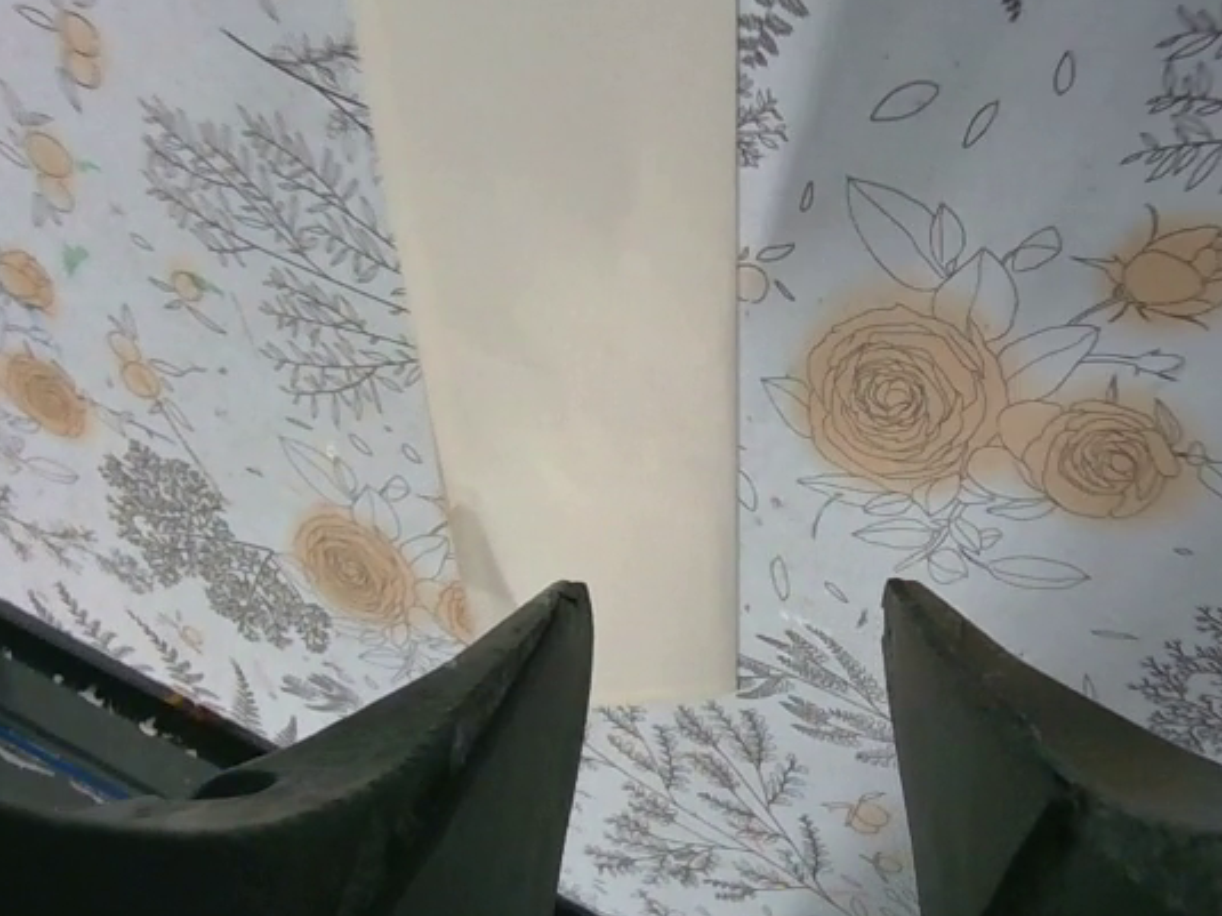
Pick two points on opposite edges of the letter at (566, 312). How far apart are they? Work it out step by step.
Actual size ≈ 6.1 cm
Edges: (412, 312), (734, 312)
Size in the image = 734 − 412 = 322 px
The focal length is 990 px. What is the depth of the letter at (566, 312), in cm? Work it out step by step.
Distance from the camera = focal length × actual size / size in the image = 990 × 6.1 / 322 = 18.8 cm
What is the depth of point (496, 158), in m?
0.171
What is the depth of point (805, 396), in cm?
20.6
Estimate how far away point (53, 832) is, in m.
0.040
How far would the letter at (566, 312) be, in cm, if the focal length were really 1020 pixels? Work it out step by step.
Distance from the camera = focal length × actual size / size in the image = 1020 × 6.1 / 322 = 19.3 cm
